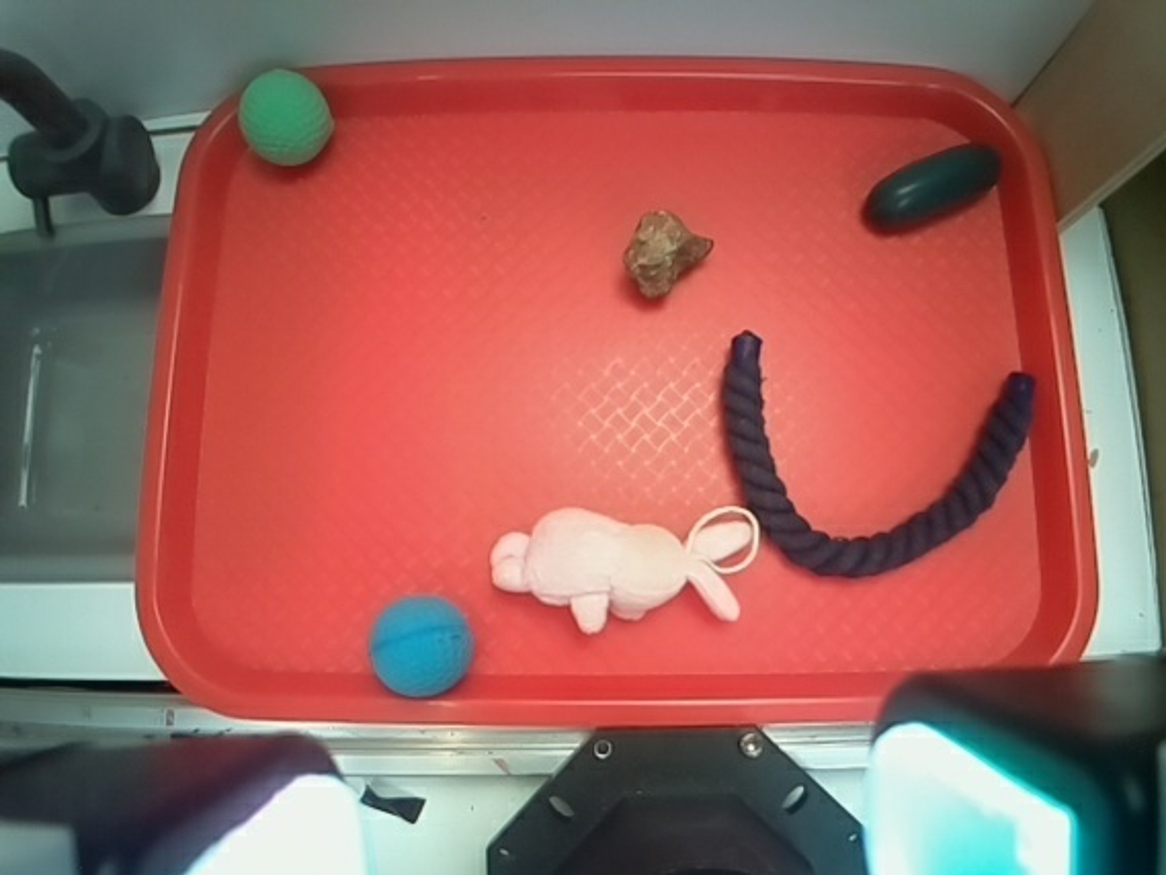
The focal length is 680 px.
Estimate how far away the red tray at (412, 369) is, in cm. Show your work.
True size ≈ 40.7 cm
Edge pixels: (152, 393), (1076, 393)
Size in pixels = 1076 − 152 = 924 px
Depth = focal length × true size / size in pixels = 680 × 40.7 / 924 = 30.0 cm
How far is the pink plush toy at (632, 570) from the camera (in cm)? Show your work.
True size ≈ 10.2 cm
Edge pixels: (492, 572), (740, 569)
Size in pixels = √((740 − 492)² + (572 − 569)²) = 248 px
Depth = focal length × true size / size in pixels = 680 × 10.2 / 248 = 28.0 cm
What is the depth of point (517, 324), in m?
0.302
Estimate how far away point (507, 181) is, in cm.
30.9
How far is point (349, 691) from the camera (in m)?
0.273
